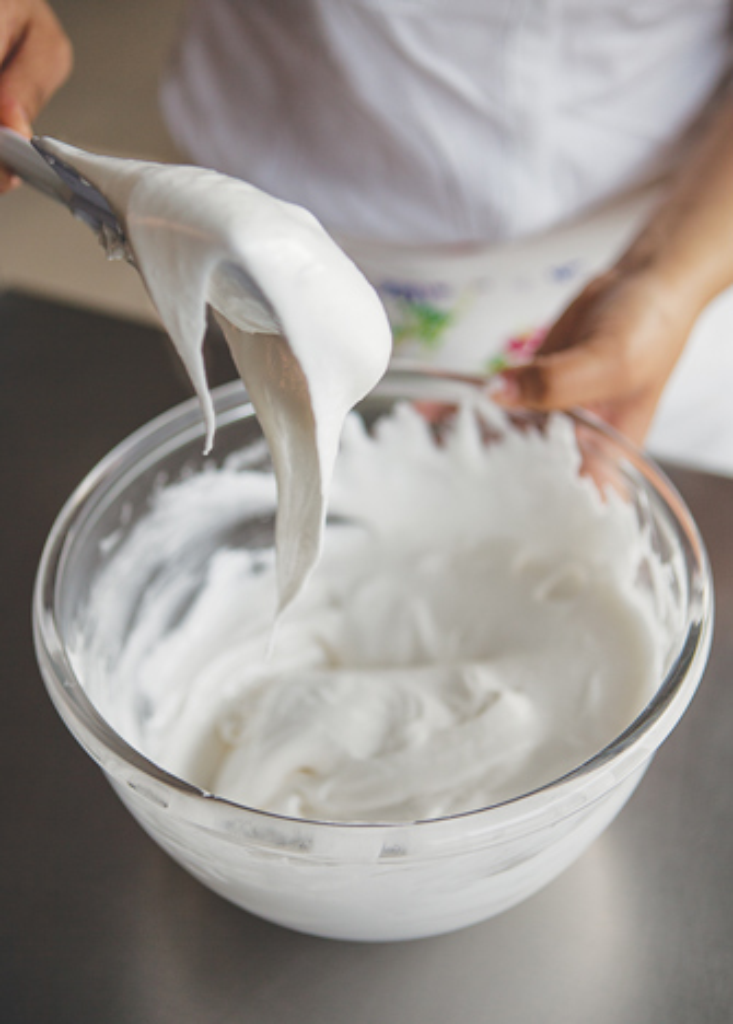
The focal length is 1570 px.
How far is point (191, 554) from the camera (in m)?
0.652
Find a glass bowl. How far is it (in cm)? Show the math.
Location: (362, 854)
Edge pixels: (40, 631), (637, 782)
Apparent span = sqrt((637 - 40)^2 + (782 - 631)^2) = 616 px
Real span ≈ 19.6 cm
Depth = focal length * real span / apparent span = 1570 * 19.6 / 616 = 50.0 cm
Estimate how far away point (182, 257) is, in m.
0.465
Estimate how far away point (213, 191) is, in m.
0.470
